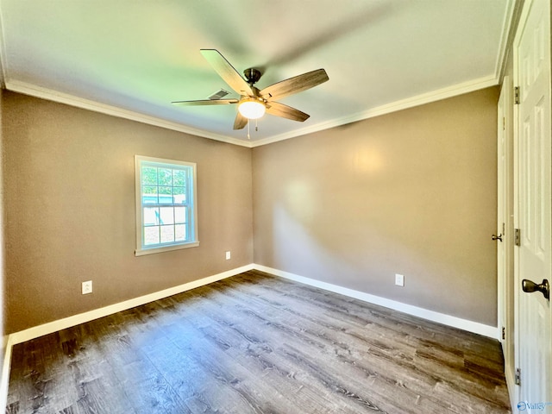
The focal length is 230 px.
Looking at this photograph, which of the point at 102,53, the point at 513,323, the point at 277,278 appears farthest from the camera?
the point at 277,278

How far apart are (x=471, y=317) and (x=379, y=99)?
2.43 metres

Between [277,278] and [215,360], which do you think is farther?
[277,278]

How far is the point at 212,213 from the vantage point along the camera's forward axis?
3.82 metres

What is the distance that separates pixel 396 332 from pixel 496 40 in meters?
2.52

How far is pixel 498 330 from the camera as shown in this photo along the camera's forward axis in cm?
213

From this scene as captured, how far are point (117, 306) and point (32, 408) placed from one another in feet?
4.45

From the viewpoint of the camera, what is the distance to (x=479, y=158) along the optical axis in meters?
2.21

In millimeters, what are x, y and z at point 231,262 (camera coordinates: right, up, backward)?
(-781, -978, -4086)

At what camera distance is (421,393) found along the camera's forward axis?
1563 millimetres

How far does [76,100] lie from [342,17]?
8.96 ft

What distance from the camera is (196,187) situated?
358 cm

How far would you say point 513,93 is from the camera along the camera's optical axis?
139 centimetres

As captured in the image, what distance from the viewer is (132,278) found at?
2.93 m

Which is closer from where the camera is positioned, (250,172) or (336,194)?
(336,194)

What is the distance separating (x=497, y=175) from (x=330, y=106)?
1766 mm

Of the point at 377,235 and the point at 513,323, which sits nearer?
the point at 513,323

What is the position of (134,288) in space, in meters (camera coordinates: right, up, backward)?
(-1.79, -1.03, -2.94)

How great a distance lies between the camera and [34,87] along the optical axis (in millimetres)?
2213

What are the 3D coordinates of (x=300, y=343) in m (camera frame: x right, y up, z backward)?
(0.23, -1.26, -2.14)

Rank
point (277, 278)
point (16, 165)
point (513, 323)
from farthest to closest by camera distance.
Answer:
point (277, 278) > point (16, 165) > point (513, 323)

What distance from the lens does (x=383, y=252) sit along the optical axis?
285 centimetres

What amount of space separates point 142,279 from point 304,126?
3.07 m
